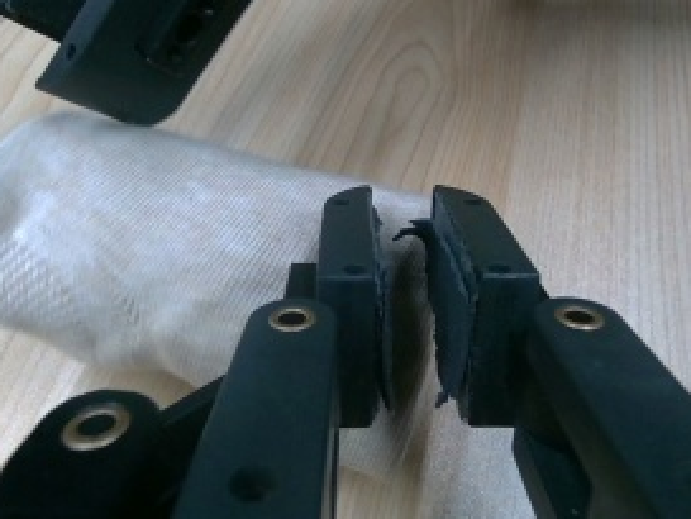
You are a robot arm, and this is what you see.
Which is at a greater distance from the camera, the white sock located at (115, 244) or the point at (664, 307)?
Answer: point at (664, 307)
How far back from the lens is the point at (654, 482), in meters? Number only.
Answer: 0.047
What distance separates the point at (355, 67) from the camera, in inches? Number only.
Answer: 7.1
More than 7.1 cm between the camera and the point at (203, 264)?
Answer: Yes
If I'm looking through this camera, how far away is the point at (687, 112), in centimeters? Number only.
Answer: 15.9
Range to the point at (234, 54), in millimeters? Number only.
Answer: 187
